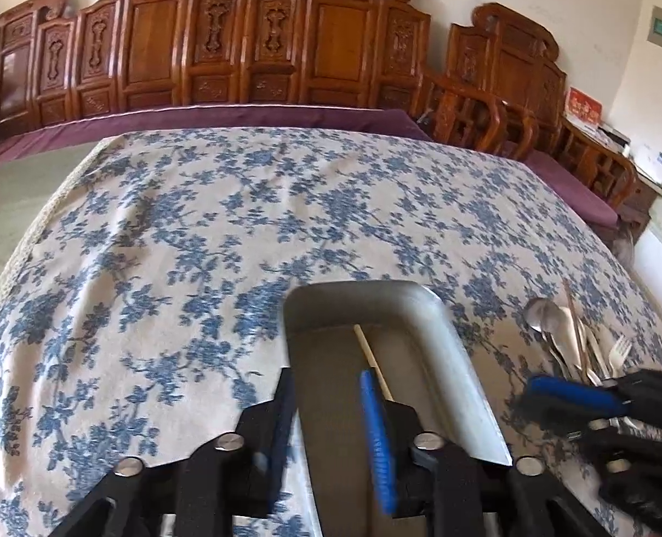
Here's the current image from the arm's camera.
For this image, is the camera closer to the metal tray at (445, 338) or not, when compared with the blue-flowered tablecloth at (199, 250)? yes
Tell me the distance from the viewpoint to the point at (391, 393). I need it in cm. Leave out the unit. 24.1
From the camera's viewpoint, is the point at (147, 431) closer in than the point at (328, 234)? yes
How far is the point at (245, 472) from me, looking through this camera? I need it in cm. Leave out the unit. 7.1
The point at (155, 245) — depth? I need it in cm. Leave out the unit. 32.3
what depth is the point at (115, 121) at
I need it in cm. Leave out the unit. 91.8
How far is the point at (480, 235) from me, looking through this camera? I need it in cm. Leave out the unit. 42.7
